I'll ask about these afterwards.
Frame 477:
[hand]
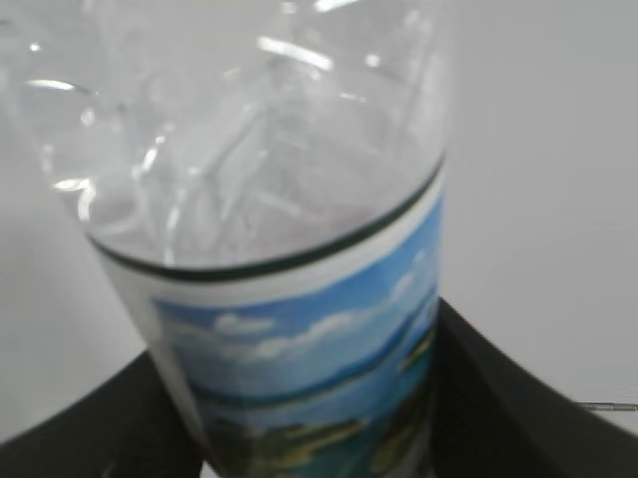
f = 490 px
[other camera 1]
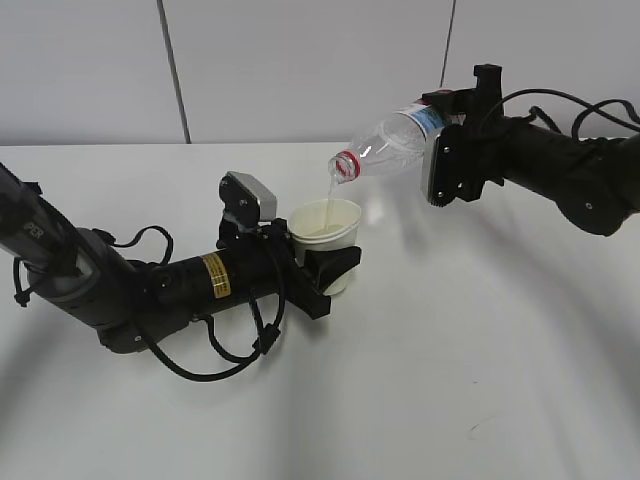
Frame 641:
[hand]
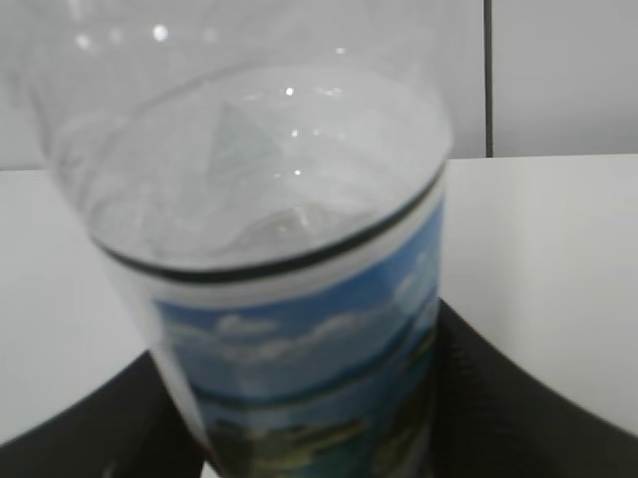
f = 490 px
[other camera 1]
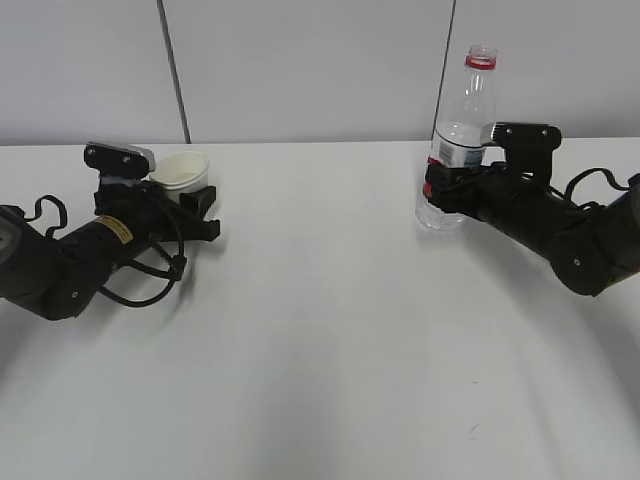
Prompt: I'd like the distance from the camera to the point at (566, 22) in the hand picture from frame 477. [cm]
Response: 28.7 cm

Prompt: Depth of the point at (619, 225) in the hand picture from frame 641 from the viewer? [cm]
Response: 22.5 cm

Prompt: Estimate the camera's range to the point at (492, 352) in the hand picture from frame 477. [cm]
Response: 9.1 cm

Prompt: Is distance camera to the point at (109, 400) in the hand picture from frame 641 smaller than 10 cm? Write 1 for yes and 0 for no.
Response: 1

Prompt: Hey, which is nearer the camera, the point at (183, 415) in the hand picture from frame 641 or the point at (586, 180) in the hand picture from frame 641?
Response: the point at (183, 415) in the hand picture from frame 641

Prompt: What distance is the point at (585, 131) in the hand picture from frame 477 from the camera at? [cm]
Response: 28.0 cm

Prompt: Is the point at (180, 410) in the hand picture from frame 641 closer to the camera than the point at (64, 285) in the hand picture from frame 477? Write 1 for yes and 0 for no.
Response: 1

